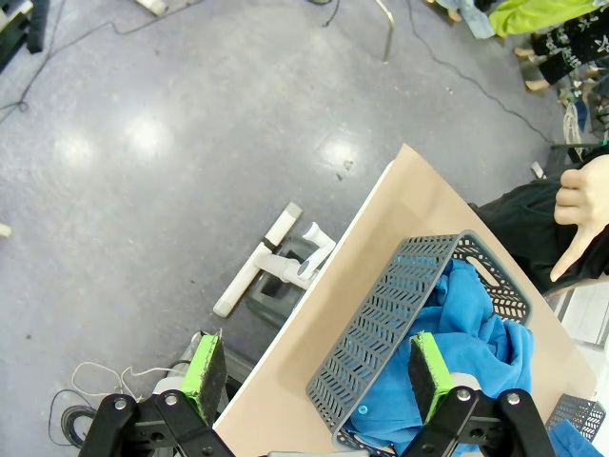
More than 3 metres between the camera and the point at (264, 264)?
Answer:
No.
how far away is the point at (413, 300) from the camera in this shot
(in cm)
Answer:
38.2 centimetres.
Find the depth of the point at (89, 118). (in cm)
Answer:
107.9 centimetres.
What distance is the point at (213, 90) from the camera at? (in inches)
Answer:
48.5 inches.
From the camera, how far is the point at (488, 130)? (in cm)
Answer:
171.9 centimetres.
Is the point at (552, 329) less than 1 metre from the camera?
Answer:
Yes.
